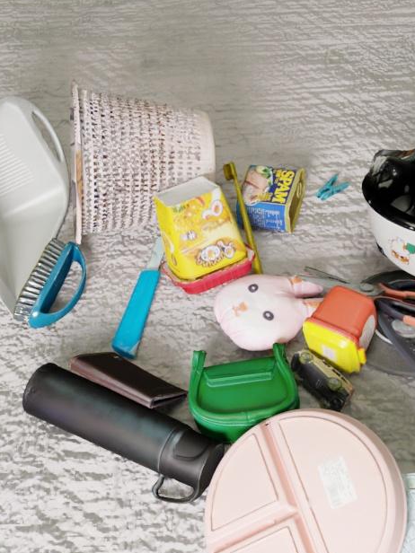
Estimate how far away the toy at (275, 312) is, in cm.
108.5
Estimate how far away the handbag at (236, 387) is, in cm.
99.3
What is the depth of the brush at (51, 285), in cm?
111.9
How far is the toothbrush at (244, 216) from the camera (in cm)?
115.5
